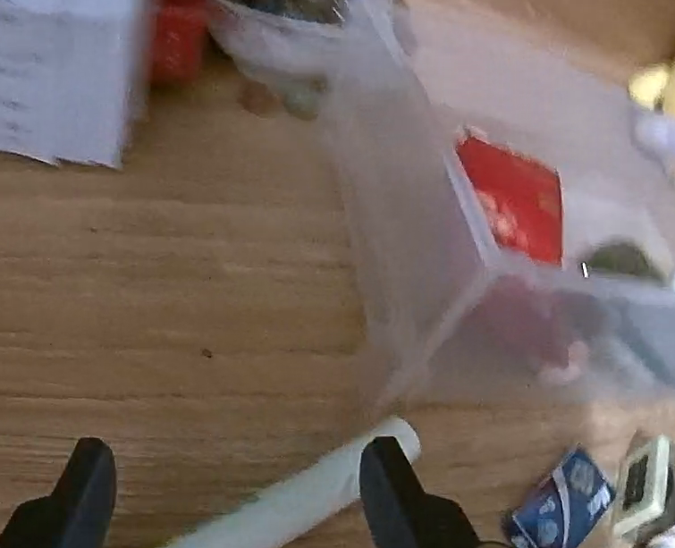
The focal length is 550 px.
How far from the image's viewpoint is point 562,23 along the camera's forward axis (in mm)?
384

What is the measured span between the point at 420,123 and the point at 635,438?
0.166 m

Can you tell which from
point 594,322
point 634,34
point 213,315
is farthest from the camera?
point 634,34

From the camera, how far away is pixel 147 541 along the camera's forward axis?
127 millimetres

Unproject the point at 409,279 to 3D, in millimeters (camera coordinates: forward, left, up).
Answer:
(164, -22, -1)

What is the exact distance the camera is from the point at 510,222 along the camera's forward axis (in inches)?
9.32

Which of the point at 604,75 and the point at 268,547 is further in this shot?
the point at 604,75

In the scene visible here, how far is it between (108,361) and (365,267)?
0.098 m

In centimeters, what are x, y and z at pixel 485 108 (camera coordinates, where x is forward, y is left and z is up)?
(27.6, -8.1, 8.7)

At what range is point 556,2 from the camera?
1.211ft

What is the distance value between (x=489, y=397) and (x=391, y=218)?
0.073 meters

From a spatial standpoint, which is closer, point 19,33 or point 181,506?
point 181,506

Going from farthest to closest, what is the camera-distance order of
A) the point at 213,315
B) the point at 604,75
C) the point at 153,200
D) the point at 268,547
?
the point at 604,75 → the point at 153,200 → the point at 213,315 → the point at 268,547

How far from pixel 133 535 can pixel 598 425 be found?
0.604 feet

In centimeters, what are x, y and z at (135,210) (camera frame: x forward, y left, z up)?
(20.4, 7.8, 2.6)

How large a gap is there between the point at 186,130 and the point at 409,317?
150 millimetres

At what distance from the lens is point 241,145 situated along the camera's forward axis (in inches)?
9.96

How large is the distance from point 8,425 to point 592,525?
0.196 meters

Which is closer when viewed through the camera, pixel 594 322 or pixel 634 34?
pixel 594 322

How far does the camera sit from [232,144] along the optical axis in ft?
0.823

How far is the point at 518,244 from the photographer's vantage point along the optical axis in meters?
0.232

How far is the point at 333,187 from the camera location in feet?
0.823

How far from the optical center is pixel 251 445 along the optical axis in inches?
6.17
